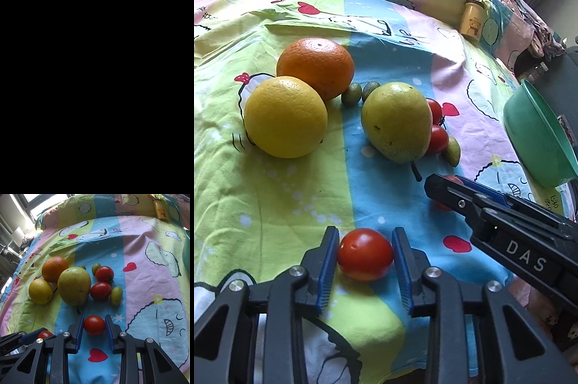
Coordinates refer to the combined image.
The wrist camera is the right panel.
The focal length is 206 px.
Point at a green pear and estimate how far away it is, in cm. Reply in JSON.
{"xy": [395, 122], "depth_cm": 13.0}
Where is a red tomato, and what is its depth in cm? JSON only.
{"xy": [365, 254], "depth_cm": 9.9}
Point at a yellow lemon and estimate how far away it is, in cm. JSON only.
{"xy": [285, 117], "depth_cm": 10.4}
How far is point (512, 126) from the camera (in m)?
0.252
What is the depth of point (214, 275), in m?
0.067
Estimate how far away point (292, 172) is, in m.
0.134
